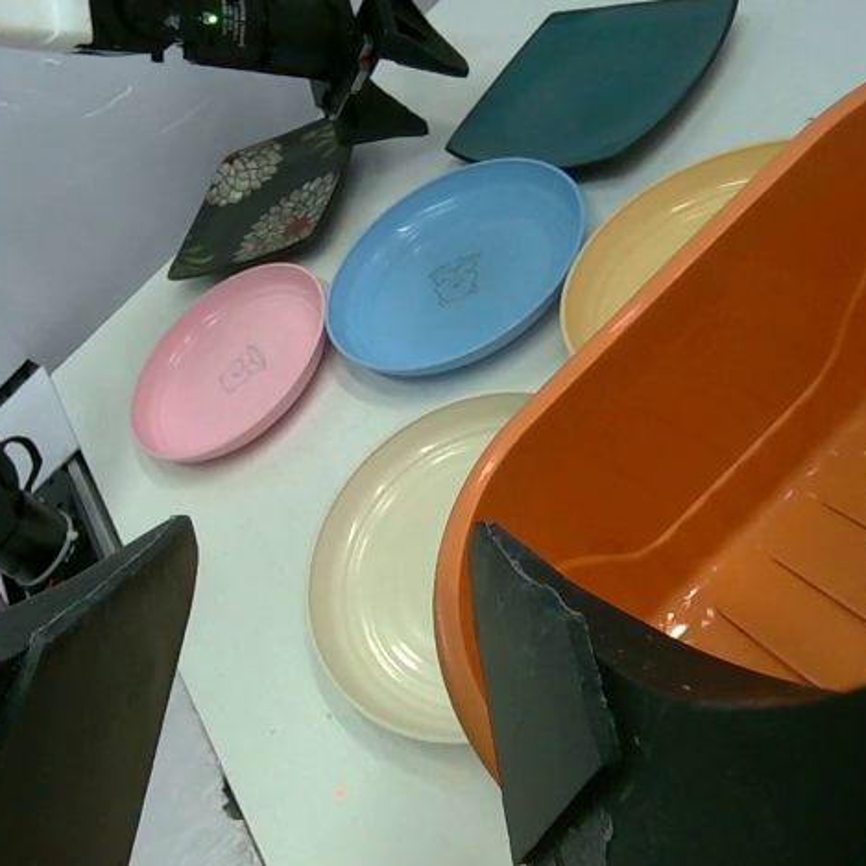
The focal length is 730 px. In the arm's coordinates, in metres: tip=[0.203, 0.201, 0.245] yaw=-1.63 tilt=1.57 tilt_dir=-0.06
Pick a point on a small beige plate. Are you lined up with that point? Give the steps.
Small beige plate: at (630, 248)
Spot straight below the gripper: (455, 649)
Offset right in the picture: about 0.082 m
Offset up in the picture: about 0.300 m
Picture right, in the arm's axes = (cos(yaw), sin(yaw)) = (cos(-1.63), sin(-1.63)) = (-0.059, -0.998)
Picture up, in the arm's axes = (-sin(yaw), cos(yaw)) = (0.998, -0.059)
Move = offset right * picture right + offset up * picture up = 0.082 * (-0.059, -0.998) + 0.300 * (0.998, -0.059) = (0.295, -0.100) m
New position = tip + move = (0.203, 0.201) + (0.295, -0.100) = (0.498, 0.101) m
Length of the move = sqrt(0.295^2 + (-0.100)^2) = 0.311 m
Lined up (within 0.02 m)? 0.311 >= 0.02, so no
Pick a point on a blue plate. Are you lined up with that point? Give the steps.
Blue plate: at (466, 259)
Spot straight below the gripper: (455, 649)
Offset right in the picture: about -0.024 m
Offset up in the picture: about 0.367 m
Picture right, in the arm's axes = (cos(yaw), sin(yaw)) = (cos(-1.63), sin(-1.63)) = (-0.059, -0.998)
Picture up, in the arm's axes = (-sin(yaw), cos(yaw)) = (0.998, -0.059)
Move = offset right * picture right + offset up * picture up = -0.024 * (-0.059, -0.998) + 0.367 * (0.998, -0.059) = (0.368, 0.002) m
New position = tip + move = (0.203, 0.201) + (0.368, 0.002) = (0.571, 0.203) m
Length of the move = sqrt(0.368^2 + 0.002^2) = 0.368 m
Lined up (within 0.02 m)? 0.368 >= 0.02, so no
